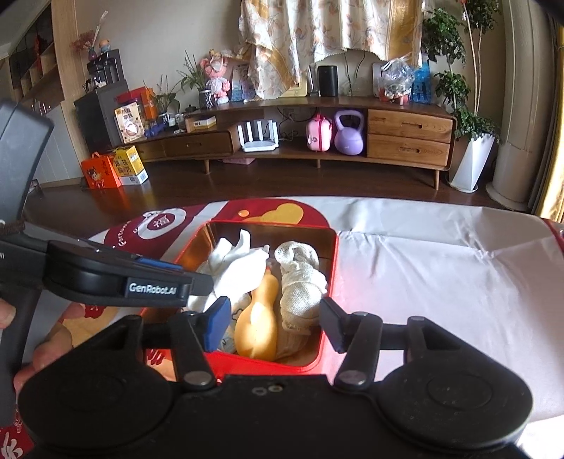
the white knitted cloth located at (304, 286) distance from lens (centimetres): 23.9
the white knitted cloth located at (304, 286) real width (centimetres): 4.5
